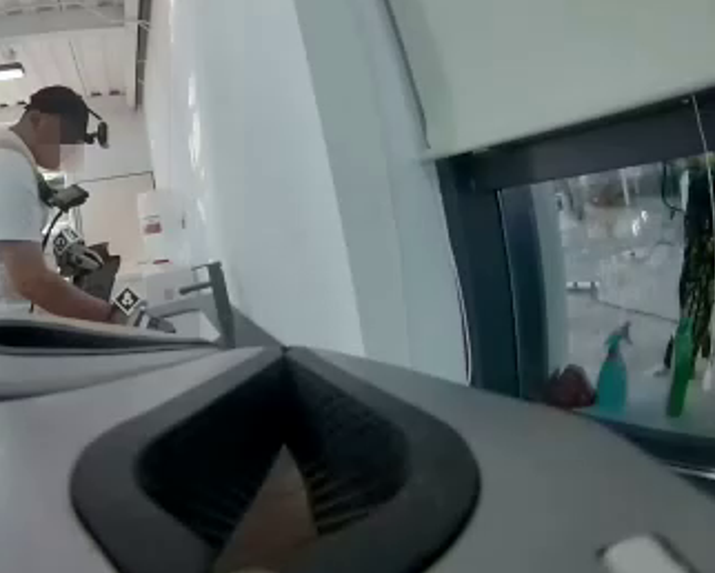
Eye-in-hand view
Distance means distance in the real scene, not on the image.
Give an estimate of the distance between pixel column 525, row 56 and pixel column 387, row 167.
Answer: The distance is about 24.8 cm.
Pixel column 376, row 285 closer than 100 cm to the lens? Reply YES or NO.
Answer: YES
How far is pixel column 376, row 212 from where the picture was taken?
Answer: Around 49.5 cm.
So which is further, pixel column 525, row 56 or pixel column 387, row 167?
Answer: The farther one is pixel column 387, row 167.
